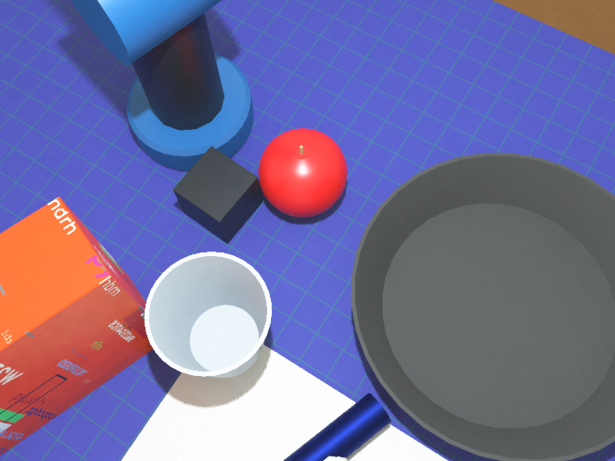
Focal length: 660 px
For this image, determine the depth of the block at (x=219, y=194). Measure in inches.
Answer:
Around 20.9 in.
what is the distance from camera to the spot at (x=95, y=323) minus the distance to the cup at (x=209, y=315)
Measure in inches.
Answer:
That's about -4.5 in.
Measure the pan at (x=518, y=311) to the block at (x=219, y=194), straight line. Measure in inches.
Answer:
Just about 10.1 in.
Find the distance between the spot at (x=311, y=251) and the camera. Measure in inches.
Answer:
The spot at (x=311, y=251) sits about 22.2 in away.
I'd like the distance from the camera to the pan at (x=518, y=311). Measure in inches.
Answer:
The pan at (x=518, y=311) sits about 21.1 in away.
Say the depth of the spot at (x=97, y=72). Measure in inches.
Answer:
That's 25.0 in.
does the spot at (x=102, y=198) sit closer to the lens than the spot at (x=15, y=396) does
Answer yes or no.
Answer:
no
